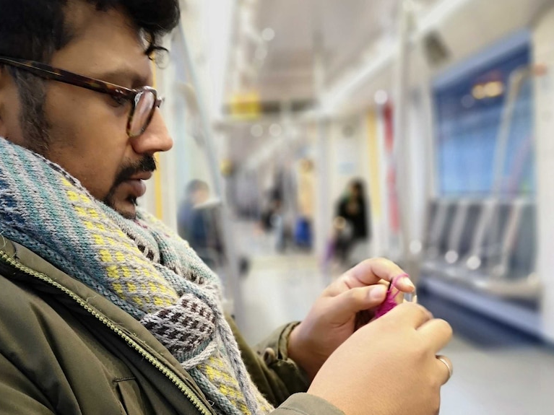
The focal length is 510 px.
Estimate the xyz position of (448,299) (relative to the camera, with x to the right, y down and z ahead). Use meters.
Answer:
(1.90, 1.01, 5.65)

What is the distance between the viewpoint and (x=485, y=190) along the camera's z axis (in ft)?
20.3

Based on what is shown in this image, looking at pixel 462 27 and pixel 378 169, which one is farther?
pixel 378 169

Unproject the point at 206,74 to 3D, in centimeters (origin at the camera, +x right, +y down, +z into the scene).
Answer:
(-57, -106, 405)

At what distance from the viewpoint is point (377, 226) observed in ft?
27.2

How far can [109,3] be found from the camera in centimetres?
68

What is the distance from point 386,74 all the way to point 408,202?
9.93ft

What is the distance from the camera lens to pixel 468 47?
4.61 m

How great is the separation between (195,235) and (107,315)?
1.85m

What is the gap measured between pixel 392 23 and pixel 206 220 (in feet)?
13.2

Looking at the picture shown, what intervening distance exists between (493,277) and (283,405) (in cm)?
390

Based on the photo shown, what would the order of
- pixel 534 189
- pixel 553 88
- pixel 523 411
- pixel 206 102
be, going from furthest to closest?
pixel 534 189 → pixel 553 88 → pixel 523 411 → pixel 206 102

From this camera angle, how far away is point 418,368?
0.64m

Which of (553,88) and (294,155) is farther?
(294,155)

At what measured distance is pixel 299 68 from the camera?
8140 mm

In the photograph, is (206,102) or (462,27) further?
(462,27)

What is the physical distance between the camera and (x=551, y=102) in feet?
12.2

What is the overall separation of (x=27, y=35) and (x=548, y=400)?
3.02m

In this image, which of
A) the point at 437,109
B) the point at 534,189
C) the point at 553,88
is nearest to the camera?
the point at 553,88

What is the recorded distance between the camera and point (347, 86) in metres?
6.99

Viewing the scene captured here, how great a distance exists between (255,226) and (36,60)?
16292 millimetres

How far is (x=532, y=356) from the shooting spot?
3.51 m

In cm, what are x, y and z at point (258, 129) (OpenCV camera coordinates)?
(-39, -160, 1043)
